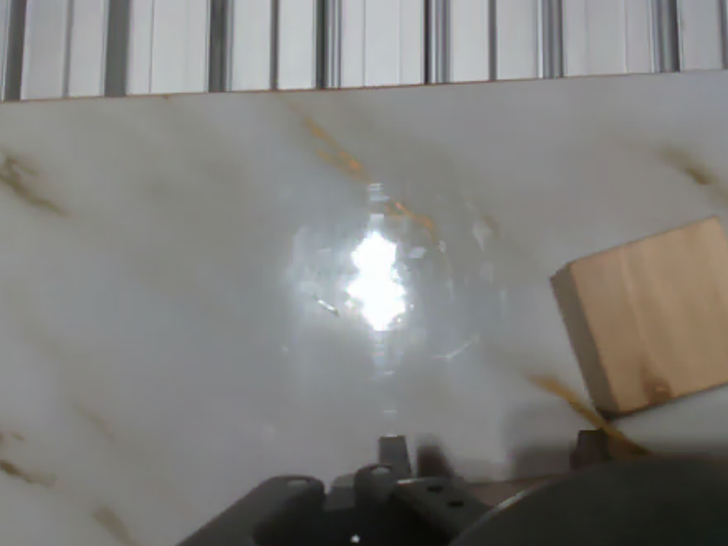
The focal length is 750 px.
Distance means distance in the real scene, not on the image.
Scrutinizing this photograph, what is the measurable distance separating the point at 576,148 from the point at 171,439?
0.196 meters

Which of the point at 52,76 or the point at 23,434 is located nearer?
the point at 23,434

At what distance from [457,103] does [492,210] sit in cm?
4.6

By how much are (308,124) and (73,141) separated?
0.099 metres

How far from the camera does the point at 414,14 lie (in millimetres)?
307

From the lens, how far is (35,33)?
12.78 inches

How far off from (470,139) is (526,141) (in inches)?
0.87

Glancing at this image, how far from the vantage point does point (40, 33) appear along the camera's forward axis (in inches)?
12.78

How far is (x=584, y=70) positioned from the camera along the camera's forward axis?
0.298m

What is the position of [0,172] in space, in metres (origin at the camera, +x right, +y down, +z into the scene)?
(-0.152, -0.042, 0.316)

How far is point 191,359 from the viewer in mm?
297

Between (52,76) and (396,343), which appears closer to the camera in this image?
(396,343)

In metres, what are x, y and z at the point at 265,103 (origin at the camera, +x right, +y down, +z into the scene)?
(-0.040, -0.070, 0.308)

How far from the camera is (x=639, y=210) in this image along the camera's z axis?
0.942 feet

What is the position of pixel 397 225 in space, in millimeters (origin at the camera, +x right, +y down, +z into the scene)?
(13, -19, 296)

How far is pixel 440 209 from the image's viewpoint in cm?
29.5

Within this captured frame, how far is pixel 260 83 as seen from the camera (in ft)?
1.020

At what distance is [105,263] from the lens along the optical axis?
30.6 centimetres

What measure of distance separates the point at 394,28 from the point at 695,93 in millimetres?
121

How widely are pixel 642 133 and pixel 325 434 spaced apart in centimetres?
17.0
